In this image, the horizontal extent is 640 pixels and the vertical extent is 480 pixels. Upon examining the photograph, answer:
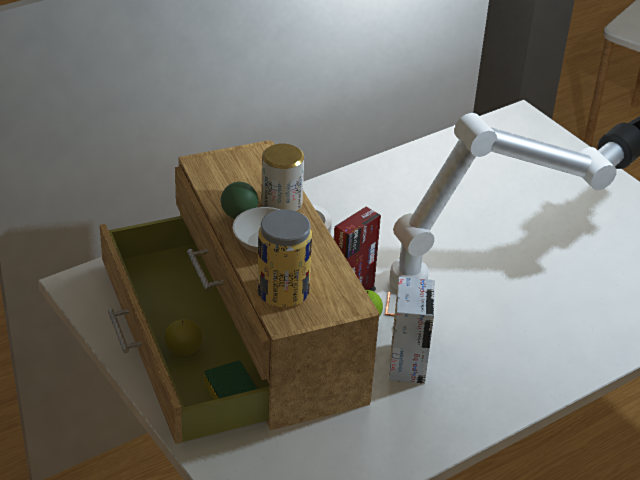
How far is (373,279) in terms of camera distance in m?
2.463

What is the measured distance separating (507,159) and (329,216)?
492 mm

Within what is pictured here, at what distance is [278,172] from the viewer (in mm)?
2233

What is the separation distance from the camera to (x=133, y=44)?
2.494 metres

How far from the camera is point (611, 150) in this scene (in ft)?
7.878

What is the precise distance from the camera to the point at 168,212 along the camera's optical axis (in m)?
2.799

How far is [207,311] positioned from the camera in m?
2.384

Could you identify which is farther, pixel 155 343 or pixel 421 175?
pixel 421 175

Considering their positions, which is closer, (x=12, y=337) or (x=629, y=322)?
(x=629, y=322)

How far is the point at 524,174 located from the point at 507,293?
1.317ft

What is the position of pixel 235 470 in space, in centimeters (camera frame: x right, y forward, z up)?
(-13.8, 210.7, -37.7)

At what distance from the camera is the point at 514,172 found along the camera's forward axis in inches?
109.87

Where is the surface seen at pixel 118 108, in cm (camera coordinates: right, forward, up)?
(-40.1, 256.0, 26.2)

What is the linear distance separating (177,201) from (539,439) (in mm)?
1256

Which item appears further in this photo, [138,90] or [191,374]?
[138,90]

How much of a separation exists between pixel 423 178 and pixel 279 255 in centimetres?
79.8

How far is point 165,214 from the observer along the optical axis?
9.175 ft

